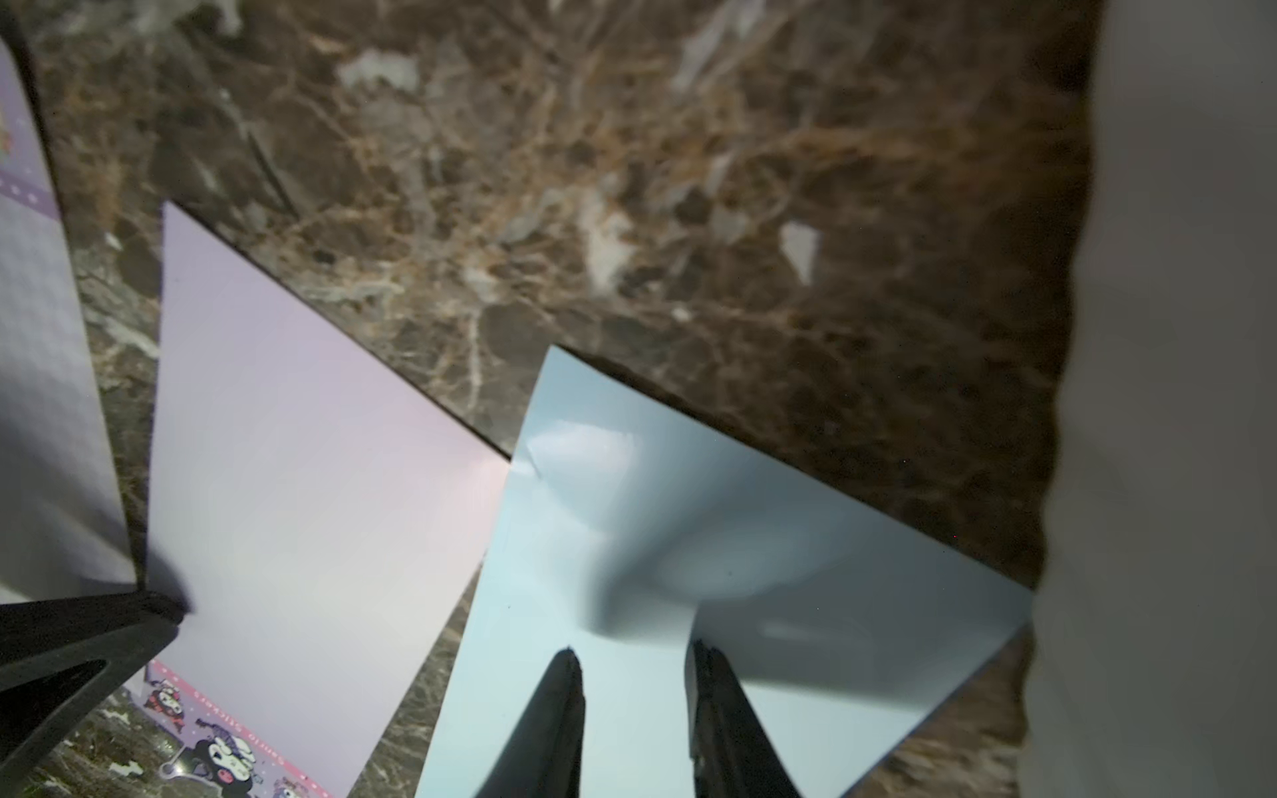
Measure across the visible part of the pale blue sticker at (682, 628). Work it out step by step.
Actual span ≈ 9.9 cm
Edge pixels: (483, 570), (941, 704)
Apparent span = √((941 - 483)² + (704 - 570)²) = 477 px
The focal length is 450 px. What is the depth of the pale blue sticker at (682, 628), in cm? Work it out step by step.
Distance = focal length × actual span / apparent span = 450 × 9.9 / 477 = 9.3 cm
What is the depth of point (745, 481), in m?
0.082
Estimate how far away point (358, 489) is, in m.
0.109
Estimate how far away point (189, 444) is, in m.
0.121
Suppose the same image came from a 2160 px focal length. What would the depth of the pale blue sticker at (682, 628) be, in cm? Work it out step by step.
Distance = focal length × actual span / apparent span = 2160 × 9.9 / 477 = 44.8 cm
